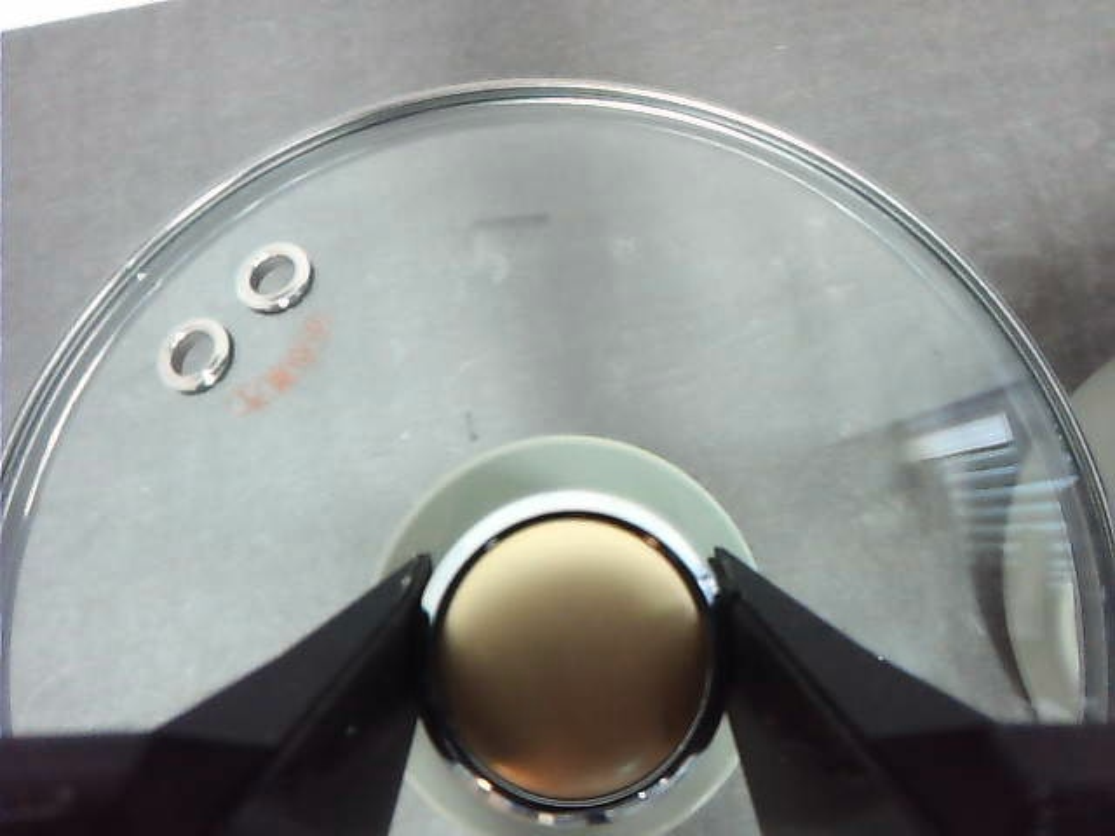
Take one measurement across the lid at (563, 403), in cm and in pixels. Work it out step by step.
True size: about 21.4 cm
Endpoints: (24, 410), (1062, 397)
Size in pixels = sqrt((1062 - 24)^2 + (410 - 397)^2) = 1038 px
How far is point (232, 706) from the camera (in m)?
0.083
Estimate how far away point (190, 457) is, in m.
0.384
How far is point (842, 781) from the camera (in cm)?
8.1
